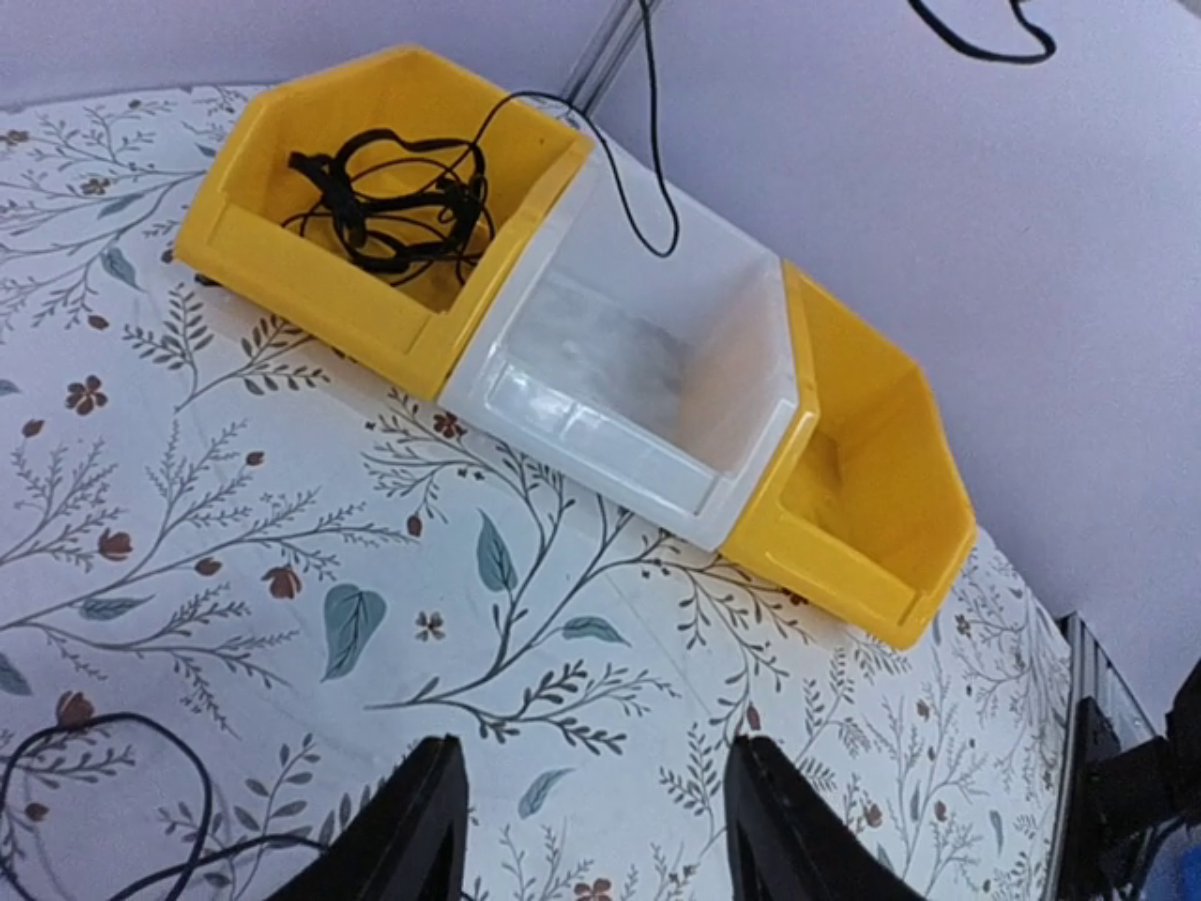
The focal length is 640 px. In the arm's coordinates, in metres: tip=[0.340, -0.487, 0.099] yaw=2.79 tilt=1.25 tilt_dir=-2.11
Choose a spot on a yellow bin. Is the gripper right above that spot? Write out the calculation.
Yellow bin: pixel (406, 333)
Spot straight below the gripper: (426, 827)
Gap right in the picture ≈ -0.045 m
Gap up in the picture ≈ 0.149 m
Picture right, in the arm's axes = (cos(yaw), sin(yaw)) = (cos(2.79), sin(2.79)) = (-0.939, 0.344)
Picture up, in the arm's axes = (-sin(yaw), cos(yaw)) = (-0.344, -0.939)
Move = gap right × picture right + gap up × picture up = -0.045 × (-0.939, 0.344) + 0.149 × (-0.344, -0.939) = (-0.009, -0.155) m
Target = tip + move = (0.340, -0.487) + (-0.009, -0.155) = (0.331, -0.642) m
Length of the move = √((-0.009)² + (-0.155)²) = 0.155 m
Lined up (within 0.02 m)? 0.155 ≥ 0.02, so no
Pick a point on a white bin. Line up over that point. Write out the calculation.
White bin: pixel (635, 370)
Spot straight below the gripper: (426, 827)
Gap right in the picture ≈ 0.075 m
Gap up in the picture ≈ 0.233 m
Picture right, in the arm's axes = (cos(yaw), sin(yaw)) = (cos(2.79), sin(2.79)) = (-0.939, 0.344)
Picture up, in the arm's axes = (-sin(yaw), cos(yaw)) = (-0.344, -0.939)
Move = gap right × picture right + gap up × picture up = 0.075 × (-0.939, 0.344) + 0.233 × (-0.344, -0.939) = (-0.151, -0.193) m
Target = tip + move = (0.340, -0.487) + (-0.151, -0.193) = (0.189, -0.680) m
Length of the move = √((-0.151)² + (-0.193)²) = 0.245 m
Lined up before the move (within 0.02 m)? 0.245 ≥ 0.02, so no
